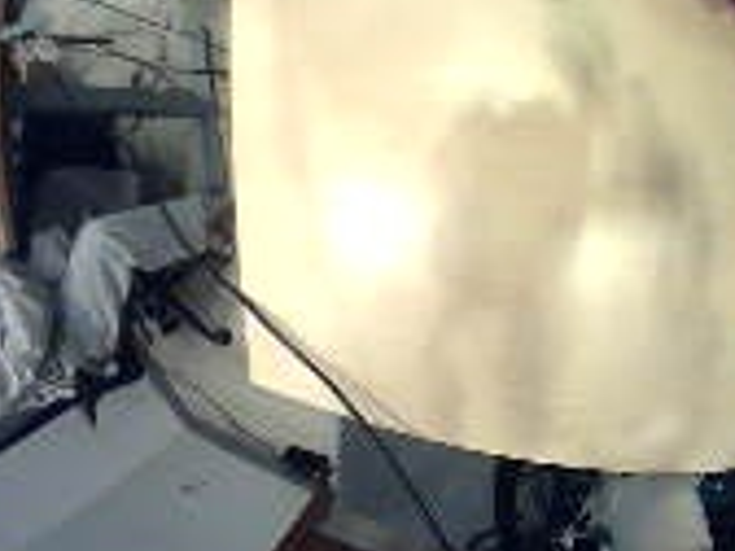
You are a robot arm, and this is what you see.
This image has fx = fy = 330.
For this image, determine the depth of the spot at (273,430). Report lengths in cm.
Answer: 144.8
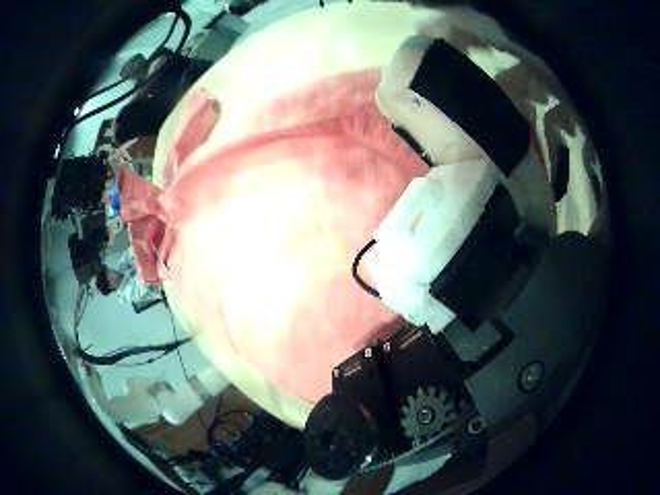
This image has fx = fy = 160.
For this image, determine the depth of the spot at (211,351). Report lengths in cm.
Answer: 28.9
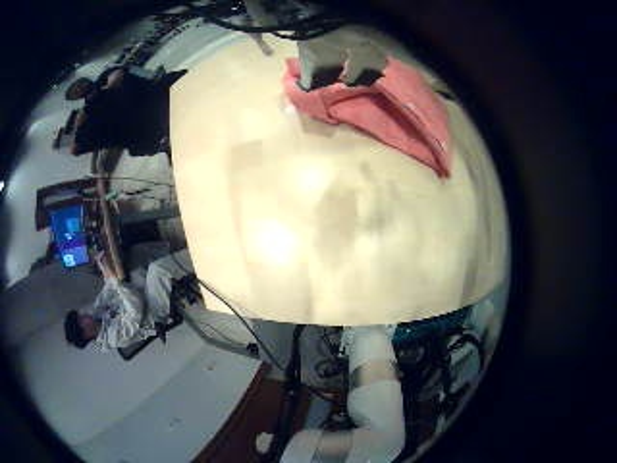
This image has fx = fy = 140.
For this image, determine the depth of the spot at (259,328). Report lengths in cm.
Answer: 58.0
